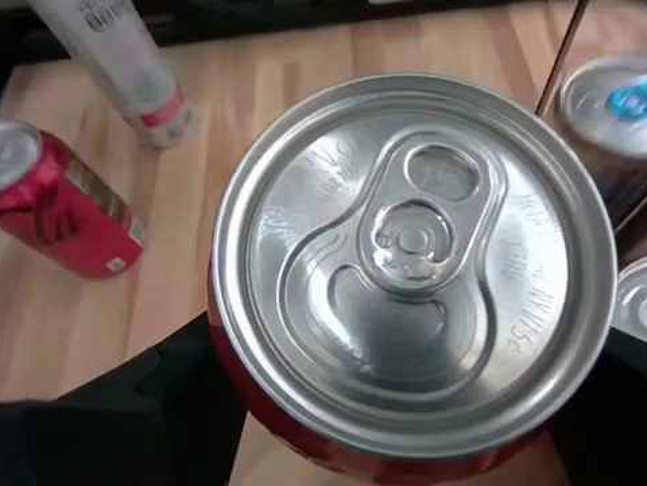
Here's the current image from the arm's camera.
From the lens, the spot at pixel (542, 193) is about 65 mm away.
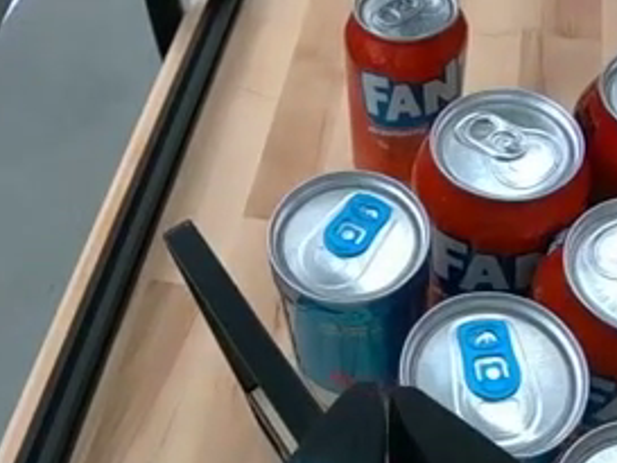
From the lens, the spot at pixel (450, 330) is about 211 mm away.
